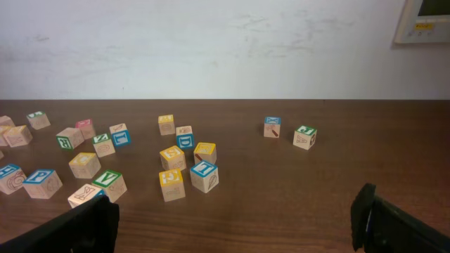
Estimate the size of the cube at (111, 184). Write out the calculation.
Physical size: about 4.0 cm
Opposite edges: (102, 174), (121, 194)
Size in pixels = sqrt((121 - 102)^2 + (194 - 174)^2) = 28 px
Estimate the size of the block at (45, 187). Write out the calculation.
Physical size: about 4.5 cm
Opposite edges: (33, 172), (52, 196)
Size in pixels = sqrt((52 - 33)^2 + (196 - 172)^2) = 31 px
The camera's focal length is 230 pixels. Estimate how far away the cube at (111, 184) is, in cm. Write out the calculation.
Distance from the camera = focal length * physical size / size in pixels = 230 * 4.0 / 28 = 32.9 cm
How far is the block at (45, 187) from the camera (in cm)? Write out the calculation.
Distance from the camera = focal length * physical size / size in pixels = 230 * 4.5 / 31 = 33.4 cm
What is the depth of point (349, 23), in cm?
51.6
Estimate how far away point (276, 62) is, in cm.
57.2
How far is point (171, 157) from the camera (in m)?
0.359
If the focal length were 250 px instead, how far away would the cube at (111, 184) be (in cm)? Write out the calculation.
Distance from the camera = focal length * physical size / size in pixels = 250 * 4.0 / 28 = 35.7 cm
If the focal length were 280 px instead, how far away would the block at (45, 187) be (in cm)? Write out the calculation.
Distance from the camera = focal length * physical size / size in pixels = 280 * 4.5 / 31 = 40.6 cm
